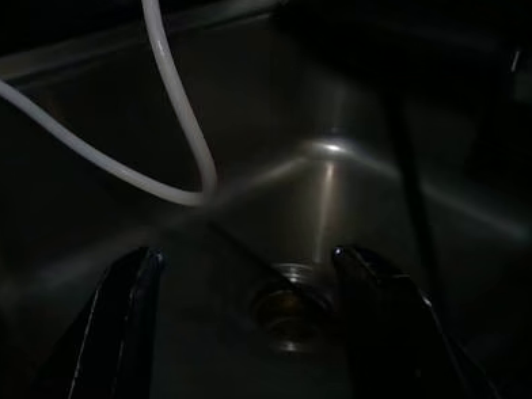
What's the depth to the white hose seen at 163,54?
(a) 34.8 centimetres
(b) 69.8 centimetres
(a) 34.8 centimetres

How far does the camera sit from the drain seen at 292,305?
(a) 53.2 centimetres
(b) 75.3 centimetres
(a) 53.2 centimetres

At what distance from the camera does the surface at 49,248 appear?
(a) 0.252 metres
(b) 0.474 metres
(b) 0.474 metres

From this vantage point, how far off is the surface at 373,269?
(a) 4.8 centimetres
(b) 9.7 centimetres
(b) 9.7 centimetres

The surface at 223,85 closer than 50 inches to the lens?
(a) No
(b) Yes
(b) Yes

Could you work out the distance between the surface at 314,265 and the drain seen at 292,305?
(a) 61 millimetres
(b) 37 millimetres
(a) 61 millimetres

